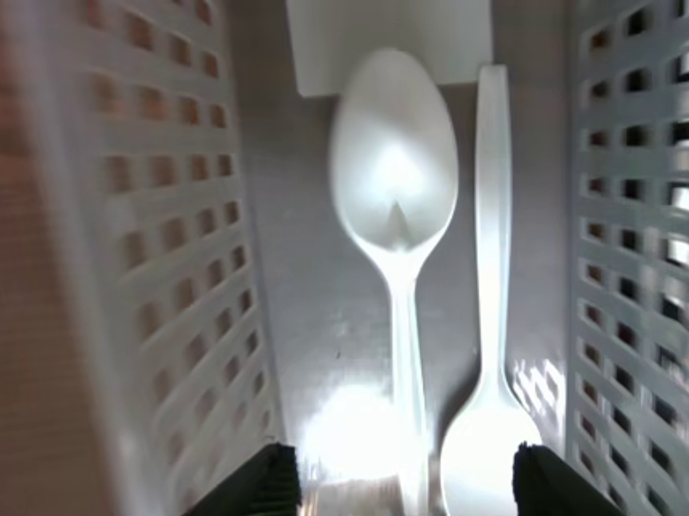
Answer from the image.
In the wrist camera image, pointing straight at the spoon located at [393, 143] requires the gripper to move up.
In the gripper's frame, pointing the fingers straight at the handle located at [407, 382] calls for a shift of 0.003 m to the right and 0.039 m down.
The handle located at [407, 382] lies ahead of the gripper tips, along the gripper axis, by 0.081 m.
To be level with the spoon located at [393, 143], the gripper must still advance 0.090 m.
